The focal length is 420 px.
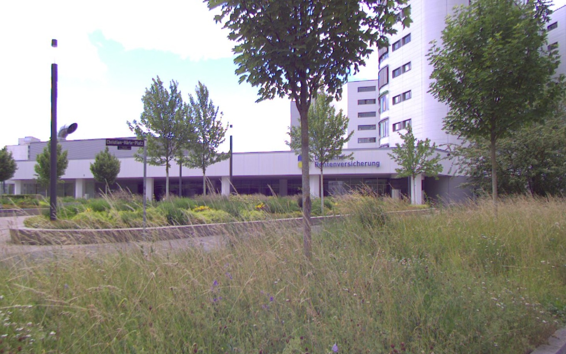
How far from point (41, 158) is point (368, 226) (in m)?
31.5

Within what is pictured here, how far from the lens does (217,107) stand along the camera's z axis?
22721 mm

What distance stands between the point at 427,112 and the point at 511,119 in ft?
129

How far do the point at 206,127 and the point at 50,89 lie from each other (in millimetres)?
10512

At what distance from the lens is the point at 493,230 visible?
814 centimetres

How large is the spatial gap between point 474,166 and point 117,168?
32.4 metres

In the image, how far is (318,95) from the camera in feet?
20.7

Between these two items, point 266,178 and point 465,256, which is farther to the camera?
point 266,178

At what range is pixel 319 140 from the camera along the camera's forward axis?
68.3 feet

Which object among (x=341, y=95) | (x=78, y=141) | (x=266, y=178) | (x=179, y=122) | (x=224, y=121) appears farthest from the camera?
(x=78, y=141)

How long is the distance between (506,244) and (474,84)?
645cm

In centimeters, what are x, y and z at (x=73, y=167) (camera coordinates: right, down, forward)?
(-2600, -112, 4917)

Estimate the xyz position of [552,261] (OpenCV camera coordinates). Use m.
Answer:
(3.88, 1.19, 6.62)

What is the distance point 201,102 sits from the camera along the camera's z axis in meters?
23.1

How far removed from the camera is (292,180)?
56915 mm

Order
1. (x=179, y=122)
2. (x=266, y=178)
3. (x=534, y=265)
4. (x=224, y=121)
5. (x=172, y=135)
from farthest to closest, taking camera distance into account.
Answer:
1. (x=266, y=178)
2. (x=224, y=121)
3. (x=179, y=122)
4. (x=172, y=135)
5. (x=534, y=265)

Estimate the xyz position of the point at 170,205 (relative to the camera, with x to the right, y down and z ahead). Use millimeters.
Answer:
(-3984, 962, 14380)

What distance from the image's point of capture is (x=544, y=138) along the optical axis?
1865 cm

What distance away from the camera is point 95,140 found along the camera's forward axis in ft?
193

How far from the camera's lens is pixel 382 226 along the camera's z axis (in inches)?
346

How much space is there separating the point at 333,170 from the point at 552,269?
37.3 metres

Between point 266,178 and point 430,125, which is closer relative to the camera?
point 430,125

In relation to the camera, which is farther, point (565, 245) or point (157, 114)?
point (157, 114)
